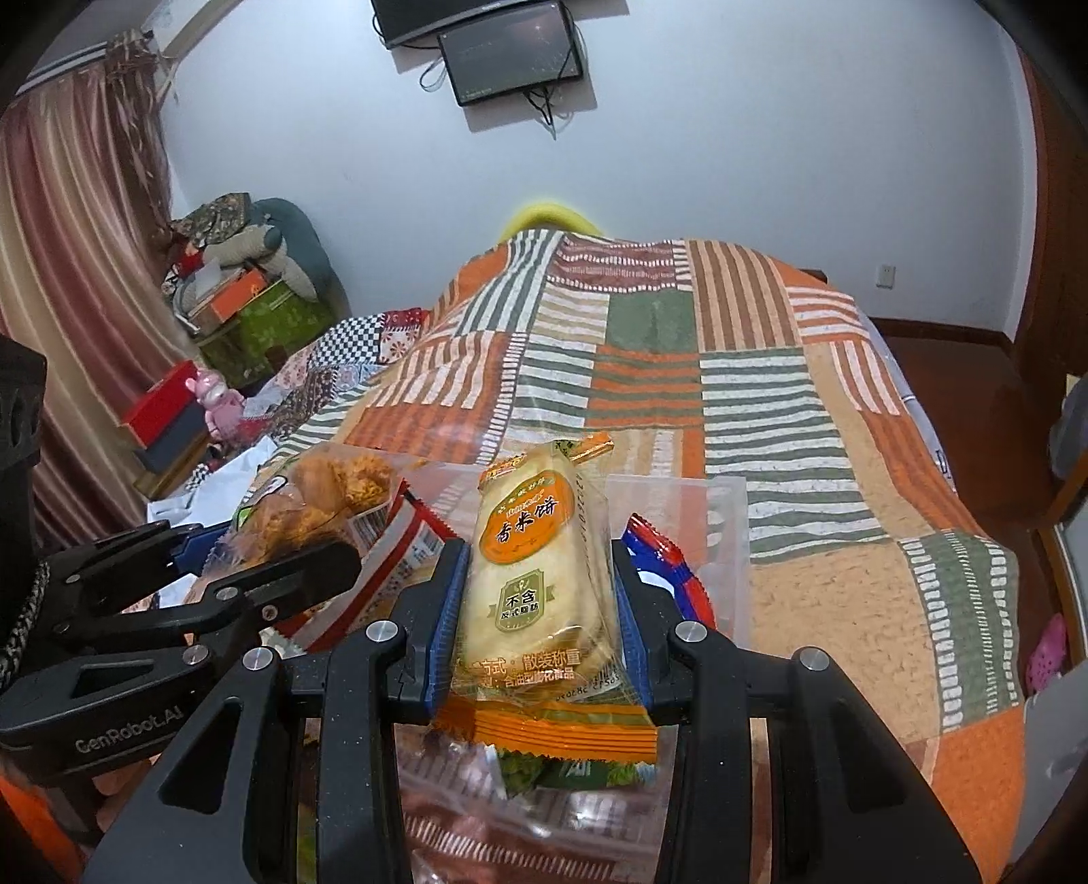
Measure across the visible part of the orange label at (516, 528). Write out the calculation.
Real span ~ 2.9 cm
Opposite edges: (485, 557), (568, 483)
Apparent span = sqrt((568 - 485)**2 + (557 - 483)**2) = 111 px
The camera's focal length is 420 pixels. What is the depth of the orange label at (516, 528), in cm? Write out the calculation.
Distance from the camera = focal length * real span / apparent span = 420 * 2.9 / 111 = 11.0 cm
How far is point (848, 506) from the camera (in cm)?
22.5
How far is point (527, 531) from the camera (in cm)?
10.5
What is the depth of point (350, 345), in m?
0.929
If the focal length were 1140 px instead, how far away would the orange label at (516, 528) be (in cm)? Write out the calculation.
Distance from the camera = focal length * real span / apparent span = 1140 * 2.9 / 111 = 29.8 cm
